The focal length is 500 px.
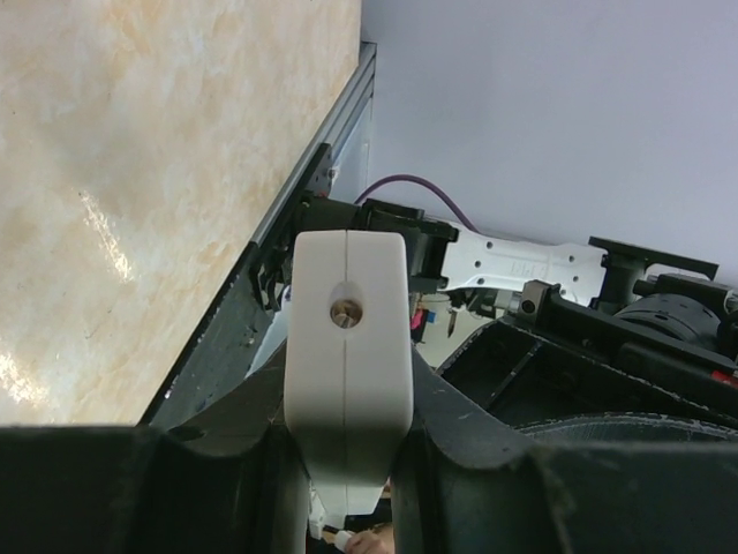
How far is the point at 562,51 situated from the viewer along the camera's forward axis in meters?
0.622

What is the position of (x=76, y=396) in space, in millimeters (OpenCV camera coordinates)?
(-147, 60, 242)

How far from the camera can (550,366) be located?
0.663 ft

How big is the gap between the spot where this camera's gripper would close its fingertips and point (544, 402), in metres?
0.090

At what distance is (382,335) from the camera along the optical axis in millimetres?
83

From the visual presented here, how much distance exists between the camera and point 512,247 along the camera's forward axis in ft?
1.638

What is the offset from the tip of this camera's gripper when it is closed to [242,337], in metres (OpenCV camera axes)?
(-0.108, 0.035, 0.295)

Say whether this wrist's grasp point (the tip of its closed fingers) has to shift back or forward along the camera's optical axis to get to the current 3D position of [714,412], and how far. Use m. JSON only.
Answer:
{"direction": "forward", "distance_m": 0.022}

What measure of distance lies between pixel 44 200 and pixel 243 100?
0.180 m

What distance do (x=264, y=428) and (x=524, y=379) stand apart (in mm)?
149

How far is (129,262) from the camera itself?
10.16 inches

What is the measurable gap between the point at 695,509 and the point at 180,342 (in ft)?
1.131

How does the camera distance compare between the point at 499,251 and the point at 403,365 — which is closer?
the point at 403,365

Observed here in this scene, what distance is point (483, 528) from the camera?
1.97 inches

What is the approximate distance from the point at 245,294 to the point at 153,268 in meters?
0.146

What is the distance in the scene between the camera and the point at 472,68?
66.7cm

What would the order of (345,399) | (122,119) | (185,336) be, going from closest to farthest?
(345,399) → (122,119) → (185,336)

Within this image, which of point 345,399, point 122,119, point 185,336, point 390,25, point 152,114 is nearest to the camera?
point 345,399

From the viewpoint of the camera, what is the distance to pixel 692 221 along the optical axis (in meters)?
0.747

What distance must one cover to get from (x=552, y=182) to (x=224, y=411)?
2.488ft

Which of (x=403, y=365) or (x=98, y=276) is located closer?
(x=403, y=365)

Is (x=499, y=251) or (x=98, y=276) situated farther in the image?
(x=499, y=251)

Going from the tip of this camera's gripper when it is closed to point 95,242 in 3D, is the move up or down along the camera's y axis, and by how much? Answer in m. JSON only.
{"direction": "up", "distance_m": 0.035}

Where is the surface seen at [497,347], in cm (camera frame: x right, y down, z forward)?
(5.4, 3.0, 21.5)

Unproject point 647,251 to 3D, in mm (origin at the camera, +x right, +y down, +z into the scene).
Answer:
(295, -27, 537)

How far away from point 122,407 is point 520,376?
22.6 centimetres

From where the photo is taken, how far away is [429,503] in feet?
0.210
